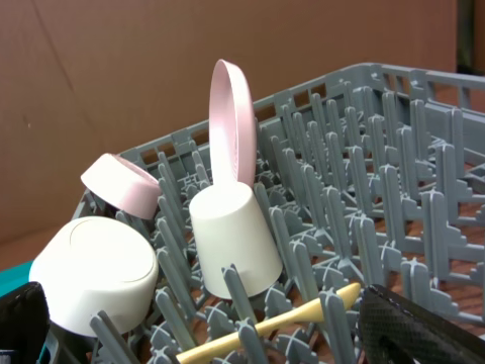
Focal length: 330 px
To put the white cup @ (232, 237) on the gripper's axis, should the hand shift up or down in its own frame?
The gripper should go down.
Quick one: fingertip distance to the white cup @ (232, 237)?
The white cup @ (232, 237) is 17.6 cm away.
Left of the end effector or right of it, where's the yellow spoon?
Right, judging by the image.
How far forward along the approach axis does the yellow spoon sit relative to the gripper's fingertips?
11.1 cm from the fingertips.
